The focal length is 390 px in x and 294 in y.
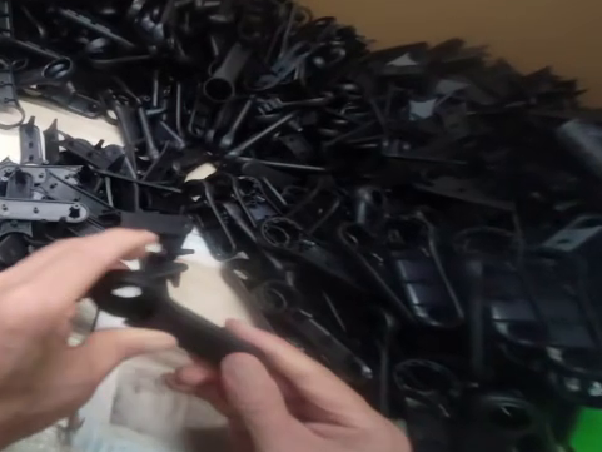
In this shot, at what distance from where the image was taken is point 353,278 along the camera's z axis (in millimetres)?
339

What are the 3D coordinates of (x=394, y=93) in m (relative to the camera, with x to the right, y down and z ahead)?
(0.094, -0.198, 0.556)

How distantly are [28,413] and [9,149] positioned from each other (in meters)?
0.27

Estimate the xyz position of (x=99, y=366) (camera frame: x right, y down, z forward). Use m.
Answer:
(-0.069, 0.076, 0.146)

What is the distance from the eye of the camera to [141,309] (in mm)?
175

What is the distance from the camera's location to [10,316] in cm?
11.0

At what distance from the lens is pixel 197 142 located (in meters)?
0.40

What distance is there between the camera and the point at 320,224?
1.190ft

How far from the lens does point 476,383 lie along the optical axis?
336 millimetres

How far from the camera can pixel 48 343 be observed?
0.12m

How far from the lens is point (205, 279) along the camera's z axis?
328mm

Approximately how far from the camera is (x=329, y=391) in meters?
0.22

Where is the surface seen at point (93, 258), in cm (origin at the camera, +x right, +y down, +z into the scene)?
(-7.0, 1.8, 14.0)
